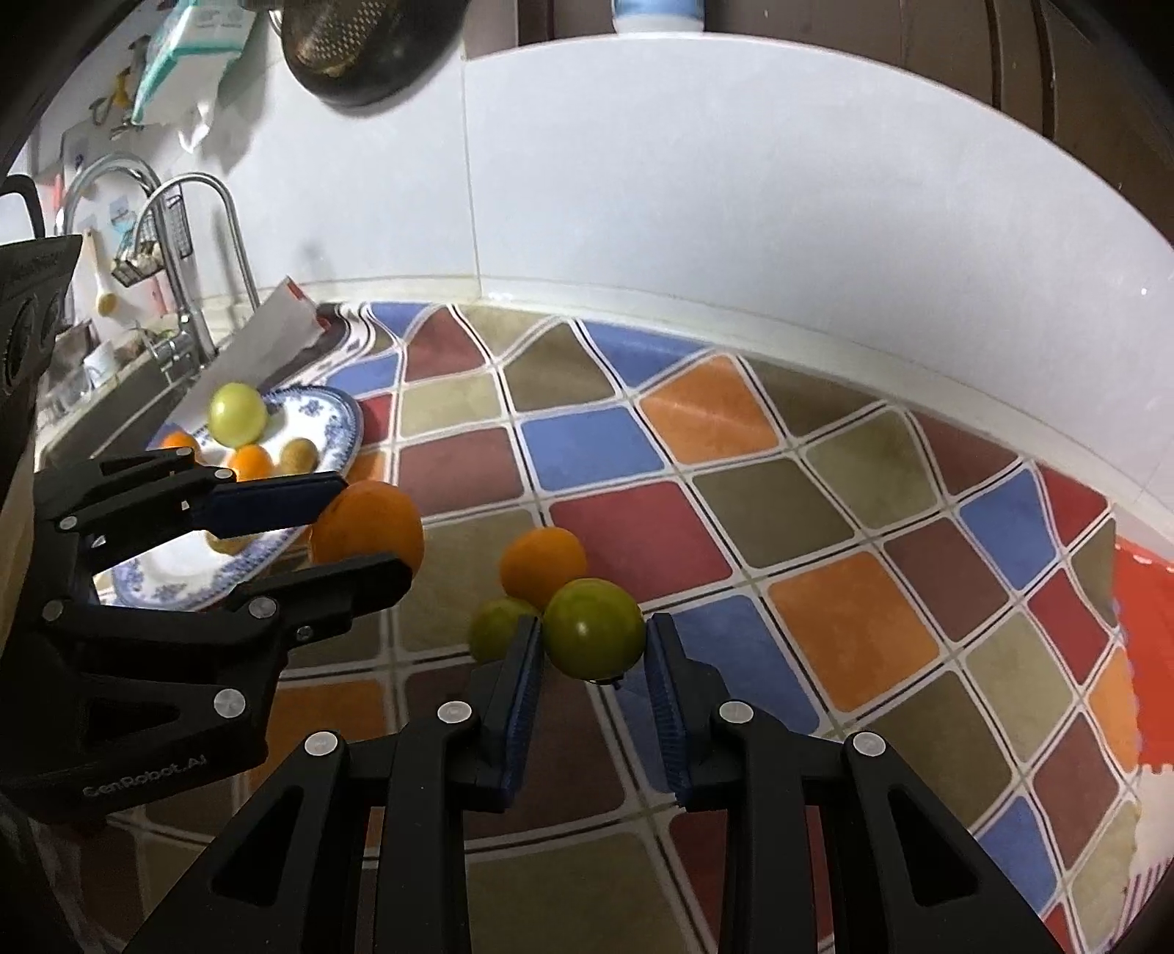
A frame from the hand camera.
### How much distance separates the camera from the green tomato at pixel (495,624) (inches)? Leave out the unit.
5.8

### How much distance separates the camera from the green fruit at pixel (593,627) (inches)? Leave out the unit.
4.3

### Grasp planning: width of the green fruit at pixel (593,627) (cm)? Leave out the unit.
2.6

